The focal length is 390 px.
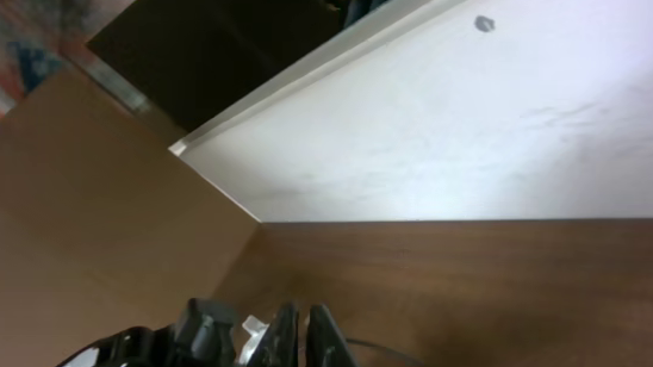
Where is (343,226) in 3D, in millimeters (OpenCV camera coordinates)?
(42, 109, 976)

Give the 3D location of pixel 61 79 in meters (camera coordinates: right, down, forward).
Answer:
(-0.756, -0.297, 1.054)

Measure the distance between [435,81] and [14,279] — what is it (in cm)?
110.2

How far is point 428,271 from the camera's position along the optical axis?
0.691 metres

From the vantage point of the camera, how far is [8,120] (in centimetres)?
97.2

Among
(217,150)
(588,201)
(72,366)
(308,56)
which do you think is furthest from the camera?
(217,150)

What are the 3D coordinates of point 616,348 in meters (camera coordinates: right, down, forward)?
(0.315, 0.180, 0.437)

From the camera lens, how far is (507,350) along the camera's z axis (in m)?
0.512

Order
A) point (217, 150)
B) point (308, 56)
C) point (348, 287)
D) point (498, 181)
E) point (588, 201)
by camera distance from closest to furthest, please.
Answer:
1. point (588, 201)
2. point (498, 181)
3. point (308, 56)
4. point (348, 287)
5. point (217, 150)

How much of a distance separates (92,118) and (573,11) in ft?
3.825

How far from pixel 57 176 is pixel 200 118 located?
0.444 metres

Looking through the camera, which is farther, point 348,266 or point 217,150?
point 217,150

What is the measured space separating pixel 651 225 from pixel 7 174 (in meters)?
1.317

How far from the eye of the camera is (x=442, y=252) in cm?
69.9

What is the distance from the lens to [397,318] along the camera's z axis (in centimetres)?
67.0

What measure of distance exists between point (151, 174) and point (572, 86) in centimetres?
110.2

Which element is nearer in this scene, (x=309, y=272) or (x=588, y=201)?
(x=588, y=201)

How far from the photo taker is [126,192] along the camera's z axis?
1.121 metres

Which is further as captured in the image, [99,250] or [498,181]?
[99,250]

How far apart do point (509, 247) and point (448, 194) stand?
0.125m

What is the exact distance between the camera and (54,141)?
3.363 feet

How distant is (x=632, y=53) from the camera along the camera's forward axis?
0.358 m

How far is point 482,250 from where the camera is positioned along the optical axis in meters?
0.643
